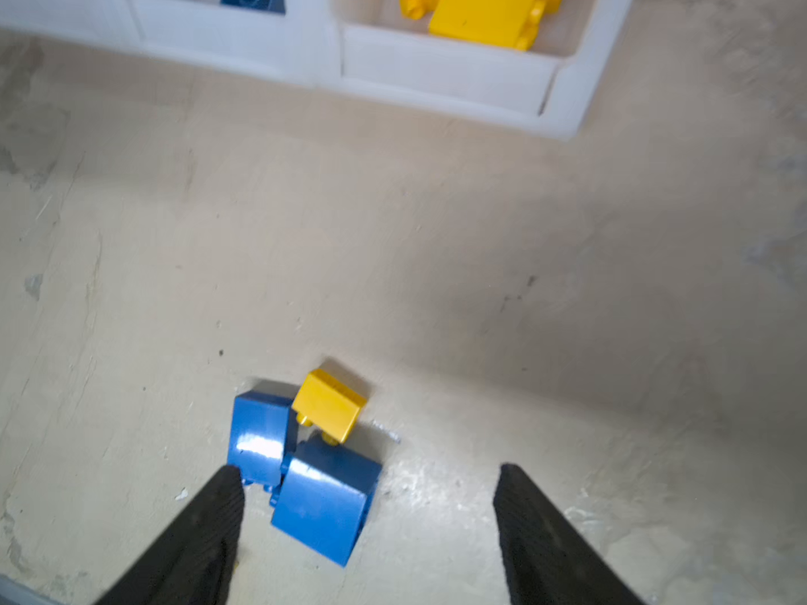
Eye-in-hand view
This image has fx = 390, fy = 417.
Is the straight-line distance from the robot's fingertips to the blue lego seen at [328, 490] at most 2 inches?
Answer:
no
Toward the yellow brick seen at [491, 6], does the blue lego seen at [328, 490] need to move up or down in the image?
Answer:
up
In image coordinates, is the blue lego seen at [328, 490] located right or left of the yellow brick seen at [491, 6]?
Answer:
left
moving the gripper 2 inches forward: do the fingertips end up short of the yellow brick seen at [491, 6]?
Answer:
yes
